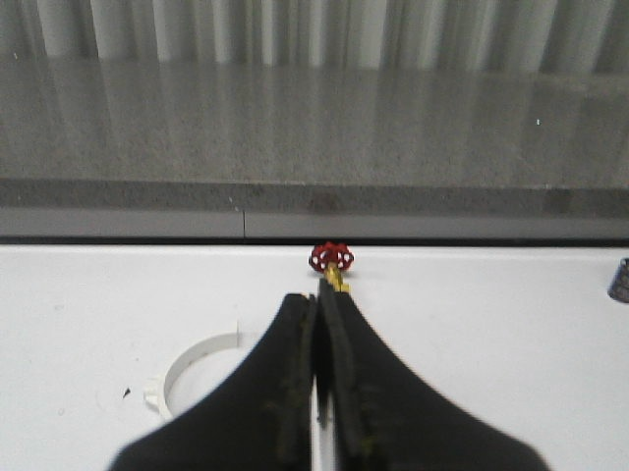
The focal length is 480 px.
Next: pixel (x=599, y=237) or pixel (x=361, y=303), which is closer to the camera? Reply in plain English. -> When pixel (x=599, y=237) and pixel (x=361, y=303) are compared by distance to the camera, the closer is pixel (x=361, y=303).
For pixel (x=243, y=26) and pixel (x=113, y=186), which is farther from the camera? Reply in plain English. -> Between pixel (x=243, y=26) and pixel (x=113, y=186), the object deeper in the scene is pixel (x=243, y=26).
Need the closer of pixel (x=395, y=265) and pixel (x=501, y=29) to the camera. Reply in plain English. -> Checking pixel (x=395, y=265) against pixel (x=501, y=29), the one with less depth is pixel (x=395, y=265).
